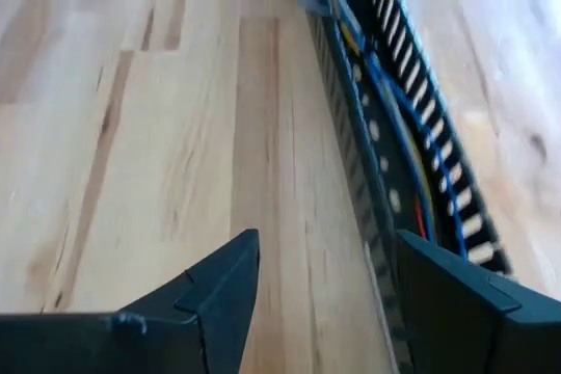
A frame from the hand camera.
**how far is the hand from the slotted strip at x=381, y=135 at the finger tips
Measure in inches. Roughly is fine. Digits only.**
5

